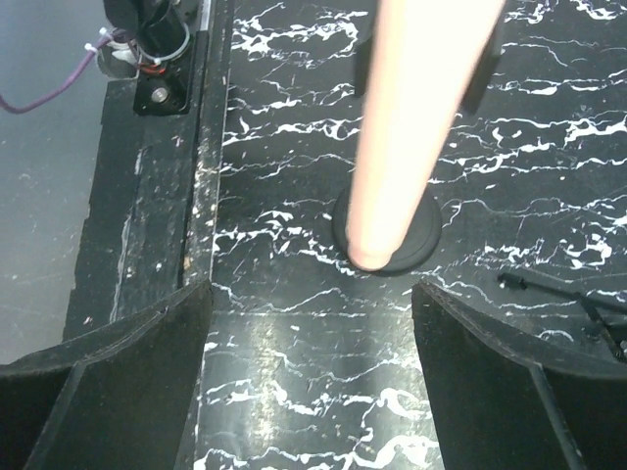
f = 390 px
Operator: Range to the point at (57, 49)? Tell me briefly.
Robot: The point at (57, 49) has a depth from the camera of 51.7 cm.
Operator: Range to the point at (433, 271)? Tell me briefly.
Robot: The point at (433, 271) has a depth from the camera of 37.4 cm.
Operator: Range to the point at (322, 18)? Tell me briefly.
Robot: The point at (322, 18) has a depth from the camera of 48.1 cm.
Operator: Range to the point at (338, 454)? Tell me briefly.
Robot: The point at (338, 454) has a depth from the camera of 33.6 cm.
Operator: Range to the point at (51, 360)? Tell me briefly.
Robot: The point at (51, 360) has a depth from the camera of 7.2 cm.
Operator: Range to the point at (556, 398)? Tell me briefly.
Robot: The point at (556, 398) has a depth from the camera of 6.0 cm.
